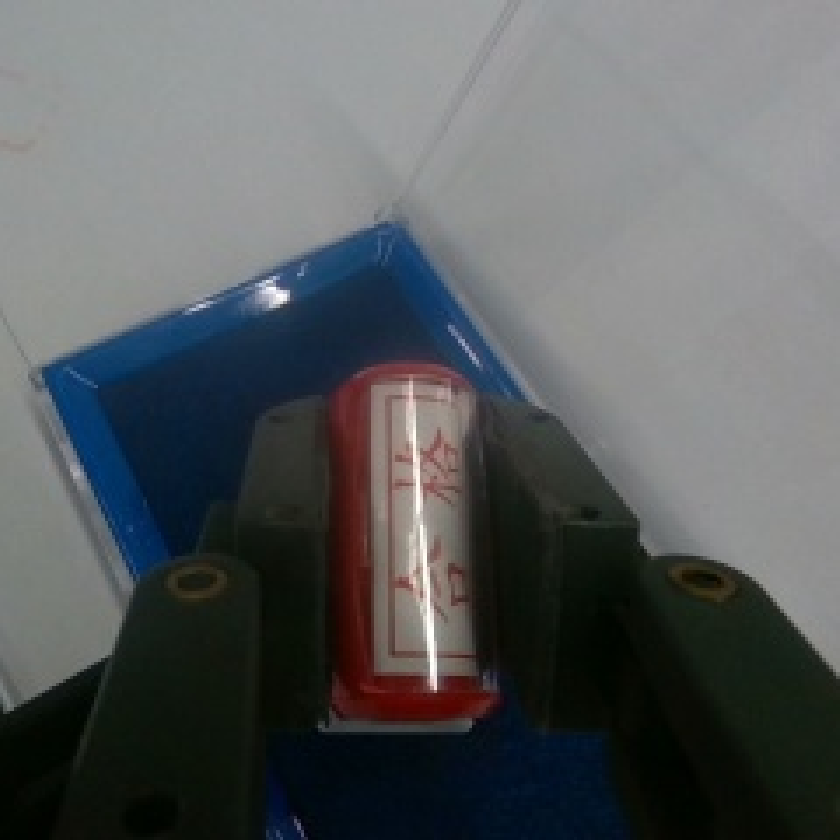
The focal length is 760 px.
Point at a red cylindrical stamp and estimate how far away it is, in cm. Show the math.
Position in the image: (411, 586)
Edge pixels: (410, 365), (415, 718)
Span in pixels = √((415 - 410)² + (718 - 365)²) = 353 px
Physical span ≈ 4.1 cm
Depth = focal length · physical span / span in pixels = 760 · 4.1 / 353 = 8.8 cm
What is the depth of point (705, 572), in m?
0.07
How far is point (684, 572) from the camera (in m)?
0.07
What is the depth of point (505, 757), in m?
0.12
